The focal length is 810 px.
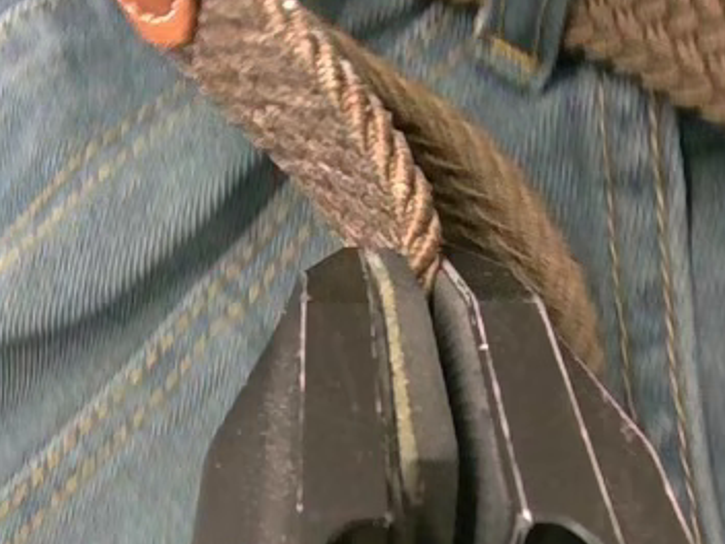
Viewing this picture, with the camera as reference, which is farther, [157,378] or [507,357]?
[157,378]

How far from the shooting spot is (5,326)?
13.7 cm

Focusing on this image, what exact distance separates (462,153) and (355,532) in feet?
0.18

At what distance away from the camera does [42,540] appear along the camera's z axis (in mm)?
136

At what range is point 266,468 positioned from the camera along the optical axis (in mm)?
61

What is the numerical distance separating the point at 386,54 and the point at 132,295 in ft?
0.18

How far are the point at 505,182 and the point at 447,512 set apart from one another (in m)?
0.05

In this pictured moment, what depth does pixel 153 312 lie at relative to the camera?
132mm

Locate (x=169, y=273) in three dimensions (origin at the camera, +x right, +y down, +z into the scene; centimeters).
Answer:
(-3.1, 0.0, 13.0)

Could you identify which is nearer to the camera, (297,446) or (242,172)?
(297,446)

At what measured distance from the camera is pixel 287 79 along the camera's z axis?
93 millimetres

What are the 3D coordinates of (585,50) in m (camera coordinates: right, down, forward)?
(0.031, -0.031, 0.114)

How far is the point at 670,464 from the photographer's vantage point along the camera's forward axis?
0.11 m

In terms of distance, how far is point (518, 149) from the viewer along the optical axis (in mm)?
120

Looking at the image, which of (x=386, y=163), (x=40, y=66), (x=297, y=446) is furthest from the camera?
(x=40, y=66)

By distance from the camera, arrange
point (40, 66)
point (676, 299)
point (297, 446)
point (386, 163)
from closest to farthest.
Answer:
point (297, 446)
point (386, 163)
point (676, 299)
point (40, 66)

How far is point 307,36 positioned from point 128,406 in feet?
0.24

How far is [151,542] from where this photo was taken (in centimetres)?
13.1

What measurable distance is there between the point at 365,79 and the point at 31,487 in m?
0.09

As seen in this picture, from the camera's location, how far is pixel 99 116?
0.14m

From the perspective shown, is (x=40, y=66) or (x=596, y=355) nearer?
(x=596, y=355)

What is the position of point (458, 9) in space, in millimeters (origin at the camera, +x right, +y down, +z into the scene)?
(15, -41, 125)

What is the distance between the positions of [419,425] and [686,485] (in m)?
0.06
